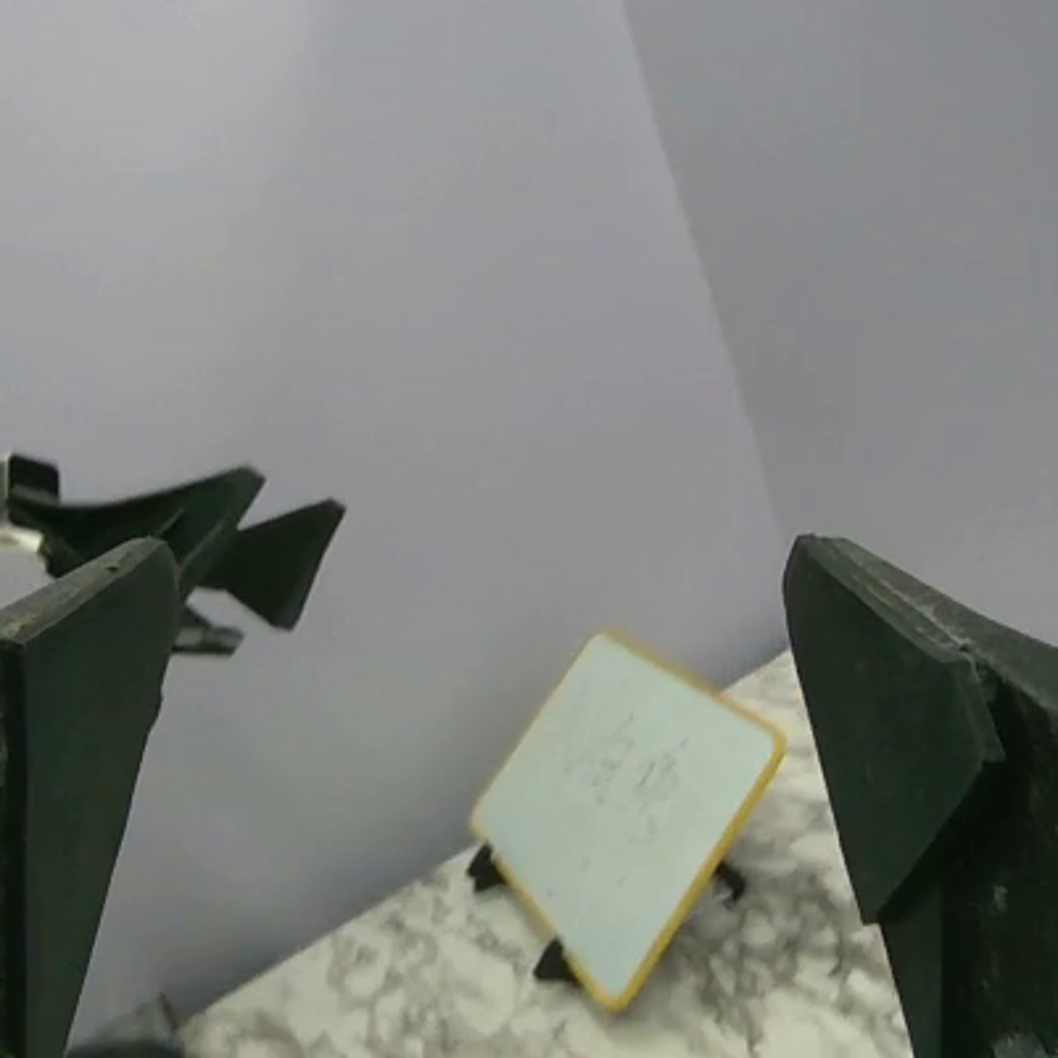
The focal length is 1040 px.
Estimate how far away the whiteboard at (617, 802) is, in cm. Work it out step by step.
Real span: about 20.7 cm
Endpoints: (541, 921), (696, 681)
Span in pixels = sqrt((696 - 541)^2 + (921 - 681)^2) = 286 px
Depth = focal length * real span / span in pixels = 1040 * 20.7 / 286 = 75.3 cm
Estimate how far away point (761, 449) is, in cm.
112.9
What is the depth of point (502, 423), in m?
0.987
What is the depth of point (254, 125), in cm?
86.8
